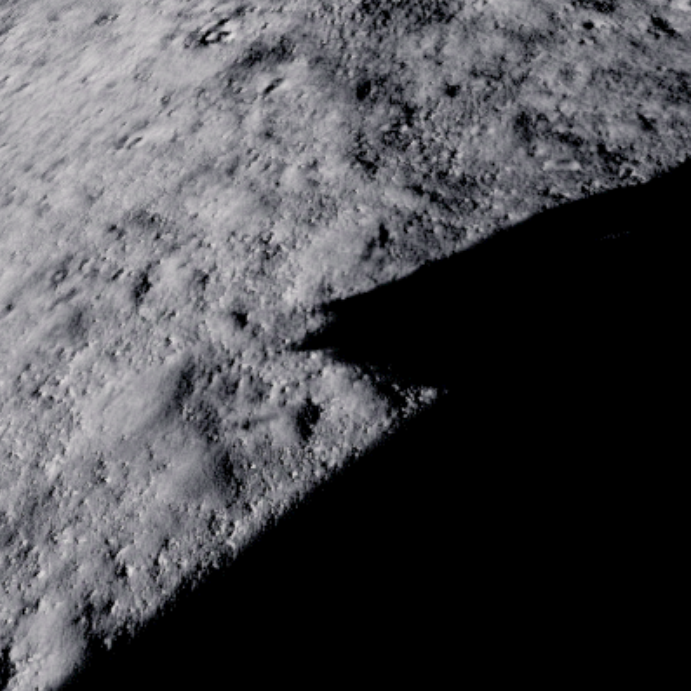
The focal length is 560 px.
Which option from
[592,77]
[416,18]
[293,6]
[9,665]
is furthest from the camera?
[293,6]

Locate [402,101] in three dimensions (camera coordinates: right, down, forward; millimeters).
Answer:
(1185, -5401, 12644)

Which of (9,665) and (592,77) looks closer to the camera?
(9,665)

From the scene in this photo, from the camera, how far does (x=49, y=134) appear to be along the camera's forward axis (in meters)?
13.6

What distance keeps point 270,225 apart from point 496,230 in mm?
3805

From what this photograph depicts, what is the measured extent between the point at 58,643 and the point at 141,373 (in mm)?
3608

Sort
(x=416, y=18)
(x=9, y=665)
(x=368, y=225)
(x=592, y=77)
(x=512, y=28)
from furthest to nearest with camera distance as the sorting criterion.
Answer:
(x=416, y=18) → (x=512, y=28) → (x=592, y=77) → (x=368, y=225) → (x=9, y=665)

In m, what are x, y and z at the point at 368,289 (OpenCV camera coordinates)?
(0.28, -0.83, 8.42)

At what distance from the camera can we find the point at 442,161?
10.7 m

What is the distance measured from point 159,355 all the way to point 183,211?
3878 mm

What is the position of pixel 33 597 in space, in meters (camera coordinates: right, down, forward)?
(-3.28, 2.65, 5.45)

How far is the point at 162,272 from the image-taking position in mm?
9285

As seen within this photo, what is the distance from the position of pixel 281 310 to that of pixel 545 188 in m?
4.78

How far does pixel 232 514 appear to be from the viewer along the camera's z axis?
5898 mm

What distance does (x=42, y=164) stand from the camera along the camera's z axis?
41.2ft

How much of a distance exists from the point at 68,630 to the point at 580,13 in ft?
55.1

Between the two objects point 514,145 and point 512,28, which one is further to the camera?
point 512,28

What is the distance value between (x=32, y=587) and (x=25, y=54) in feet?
64.2

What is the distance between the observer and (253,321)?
8.24 m

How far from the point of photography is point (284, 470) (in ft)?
20.4

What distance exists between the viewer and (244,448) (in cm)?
654

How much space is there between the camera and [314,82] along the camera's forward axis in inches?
548
